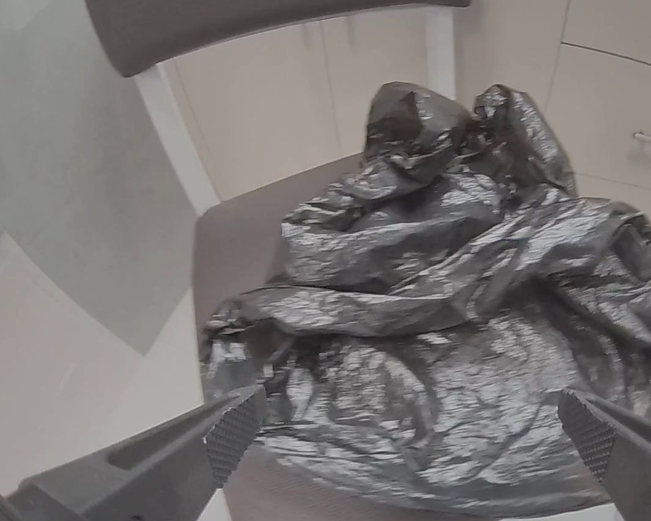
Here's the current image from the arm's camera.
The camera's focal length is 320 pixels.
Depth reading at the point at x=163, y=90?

It's 0.291m away.

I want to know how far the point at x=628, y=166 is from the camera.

That's 0.366m.

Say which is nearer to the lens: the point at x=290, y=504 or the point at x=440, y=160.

It's the point at x=290, y=504.

